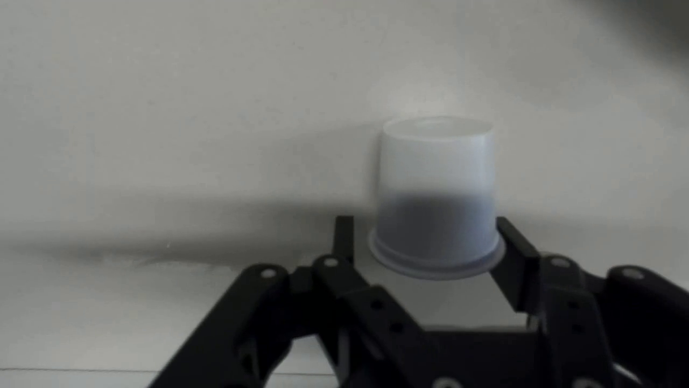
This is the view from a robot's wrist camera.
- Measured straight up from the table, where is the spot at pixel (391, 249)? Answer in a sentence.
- Relative to the table, the height of the spot at pixel (391, 249) is 2.5 cm.
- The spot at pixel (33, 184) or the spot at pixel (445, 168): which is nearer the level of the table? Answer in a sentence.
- The one that's lower is the spot at pixel (33, 184).
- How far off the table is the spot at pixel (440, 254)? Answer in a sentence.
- The spot at pixel (440, 254) is 3.5 cm above the table.
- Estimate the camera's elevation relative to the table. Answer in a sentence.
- The camera is 14.0 cm above the table.
